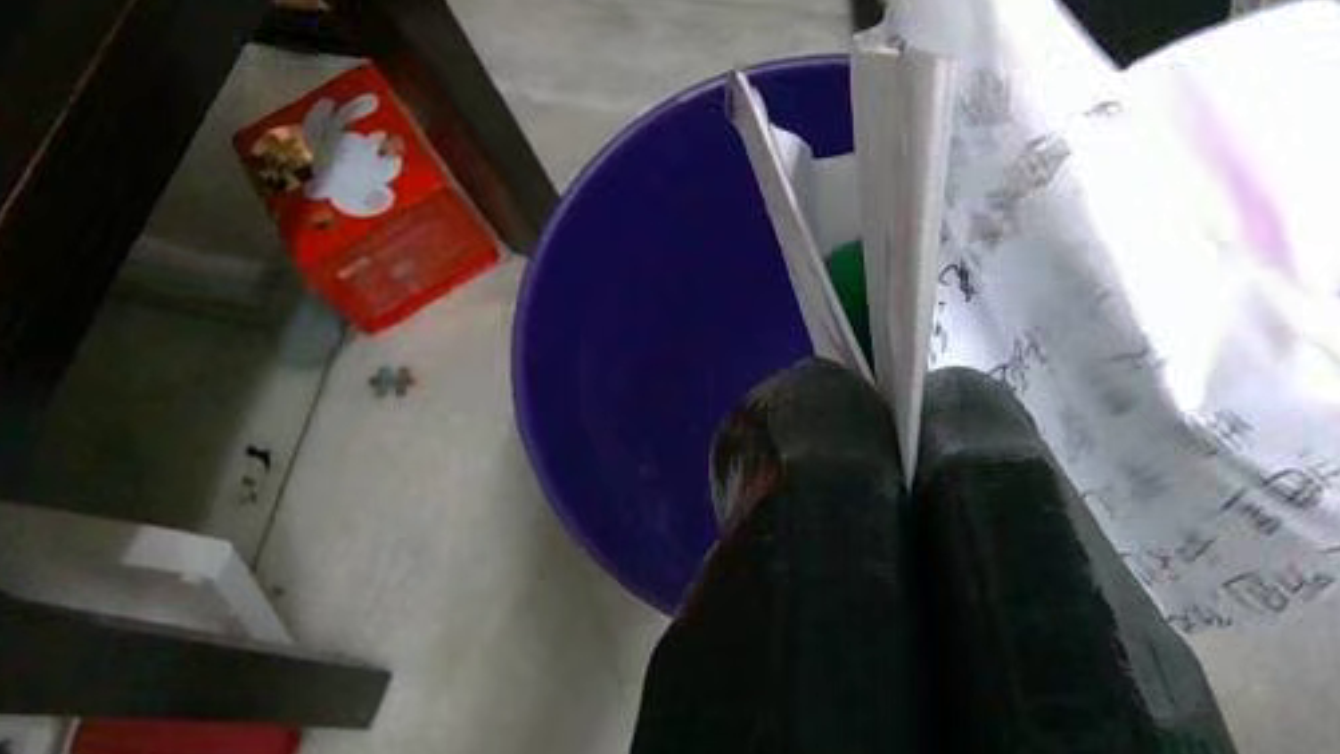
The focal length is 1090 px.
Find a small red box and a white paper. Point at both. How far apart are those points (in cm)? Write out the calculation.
Small red box: at (375, 223), depth ~ 71.9 cm
White paper: at (1237, 255), depth ~ 11.5 cm
Gap across the image ~ 33.0 cm
Depth gap = 71.9 - 11.5 = 60.4 cm
Distance = sqrt(gap across the image**2 + depth gap**2) = sqrt(33.0**2 + 60.4**2) = 68.8 cm
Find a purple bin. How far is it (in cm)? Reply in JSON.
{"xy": [656, 314], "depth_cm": 57.8}
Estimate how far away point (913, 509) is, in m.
0.075
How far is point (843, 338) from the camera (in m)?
0.102
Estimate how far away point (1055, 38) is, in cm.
11.2
